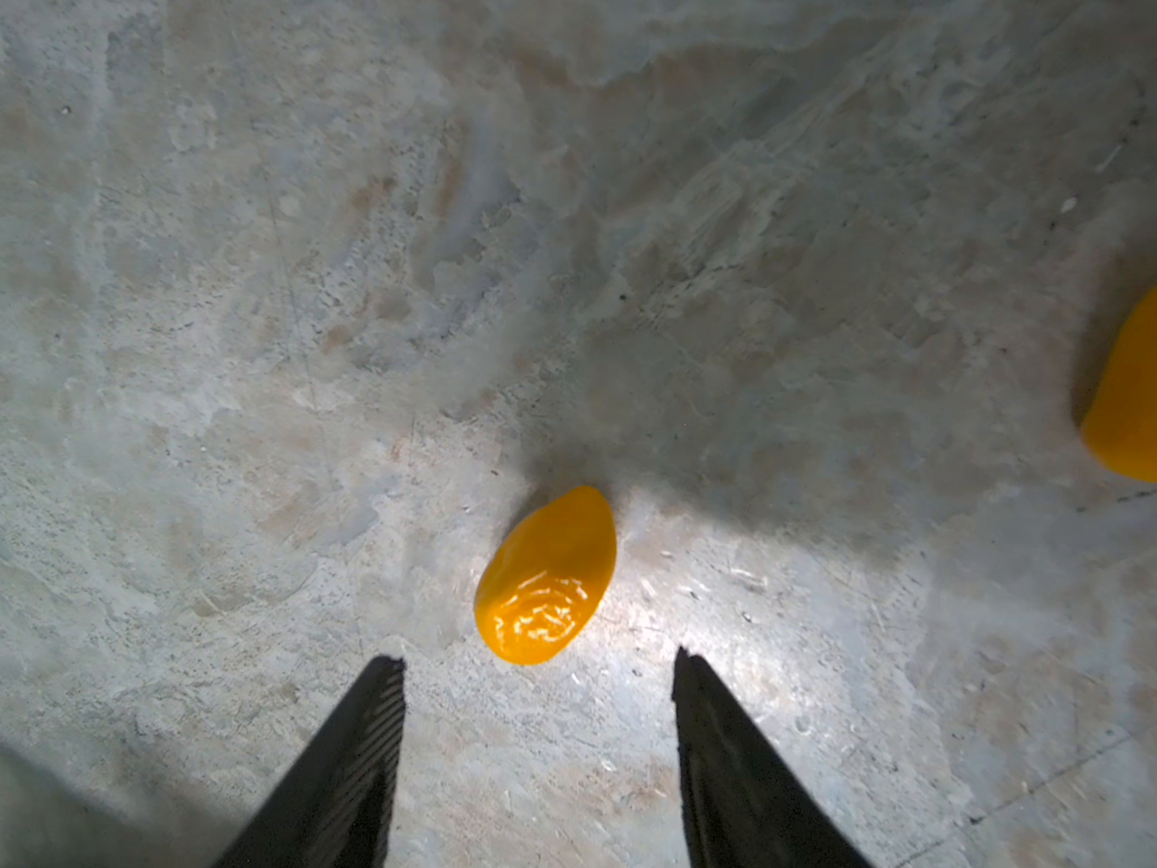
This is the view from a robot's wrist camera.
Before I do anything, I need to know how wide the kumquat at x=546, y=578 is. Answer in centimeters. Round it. Approx. 2 cm
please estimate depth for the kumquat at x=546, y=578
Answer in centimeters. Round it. Approx. 11 cm
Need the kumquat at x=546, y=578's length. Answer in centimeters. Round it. Approx. 4 cm
